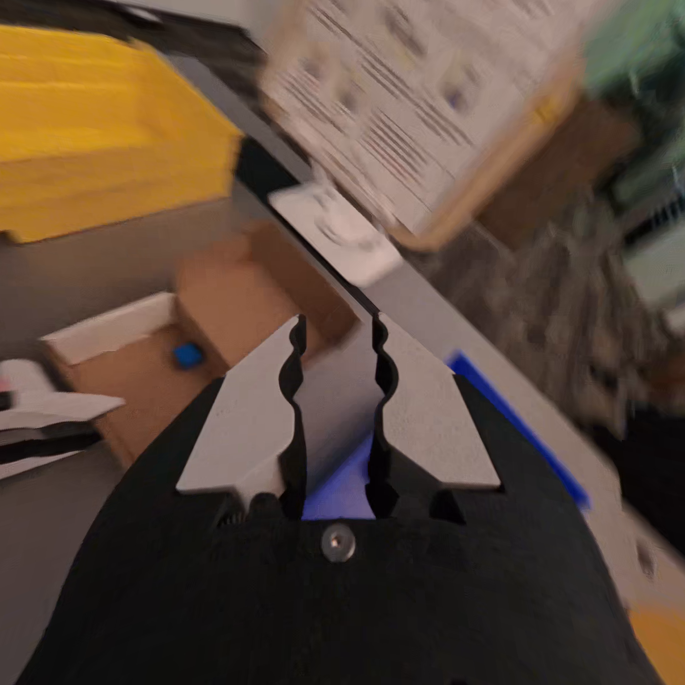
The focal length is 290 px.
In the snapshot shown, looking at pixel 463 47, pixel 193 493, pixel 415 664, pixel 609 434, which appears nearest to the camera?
pixel 415 664

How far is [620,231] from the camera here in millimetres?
4282

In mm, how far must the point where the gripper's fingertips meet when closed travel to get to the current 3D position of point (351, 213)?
491

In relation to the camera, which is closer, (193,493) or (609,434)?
(193,493)

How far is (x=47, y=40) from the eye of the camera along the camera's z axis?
35.2cm

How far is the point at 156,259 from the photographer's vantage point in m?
0.370

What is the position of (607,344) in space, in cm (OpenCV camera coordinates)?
(215.8, 1.6, 234.4)

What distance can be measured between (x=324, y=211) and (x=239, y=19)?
3476 mm

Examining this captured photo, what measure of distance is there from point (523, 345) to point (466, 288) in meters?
0.521

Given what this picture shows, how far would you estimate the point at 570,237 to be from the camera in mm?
3328

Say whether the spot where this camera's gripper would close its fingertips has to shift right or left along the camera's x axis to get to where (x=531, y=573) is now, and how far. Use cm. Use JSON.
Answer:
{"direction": "right", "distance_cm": 3.2}

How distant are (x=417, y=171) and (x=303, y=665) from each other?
1.336ft

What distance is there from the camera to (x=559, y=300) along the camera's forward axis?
7.919ft

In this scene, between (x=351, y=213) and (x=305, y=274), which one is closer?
(x=305, y=274)

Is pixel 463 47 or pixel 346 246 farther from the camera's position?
pixel 346 246

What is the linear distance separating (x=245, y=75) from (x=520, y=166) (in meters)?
2.252

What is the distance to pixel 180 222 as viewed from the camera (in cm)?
41.3

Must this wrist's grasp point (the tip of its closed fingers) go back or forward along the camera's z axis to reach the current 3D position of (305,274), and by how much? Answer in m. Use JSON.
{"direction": "forward", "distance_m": 0.153}

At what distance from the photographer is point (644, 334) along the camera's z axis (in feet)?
9.002

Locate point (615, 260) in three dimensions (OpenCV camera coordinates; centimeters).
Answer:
(334.7, -100.0, 352.7)

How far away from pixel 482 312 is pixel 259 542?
2.075 m

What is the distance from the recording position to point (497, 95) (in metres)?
0.293

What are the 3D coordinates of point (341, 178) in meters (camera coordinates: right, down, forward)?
(-0.001, -0.216, 0.377)

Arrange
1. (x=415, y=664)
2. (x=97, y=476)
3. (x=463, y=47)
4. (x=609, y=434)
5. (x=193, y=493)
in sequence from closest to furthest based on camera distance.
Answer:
(x=415, y=664) → (x=193, y=493) → (x=97, y=476) → (x=463, y=47) → (x=609, y=434)

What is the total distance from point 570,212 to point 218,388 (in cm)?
515.2

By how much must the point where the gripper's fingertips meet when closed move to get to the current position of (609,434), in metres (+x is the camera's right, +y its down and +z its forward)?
(1.509, 0.529, 1.467)

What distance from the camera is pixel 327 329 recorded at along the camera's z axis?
315 mm
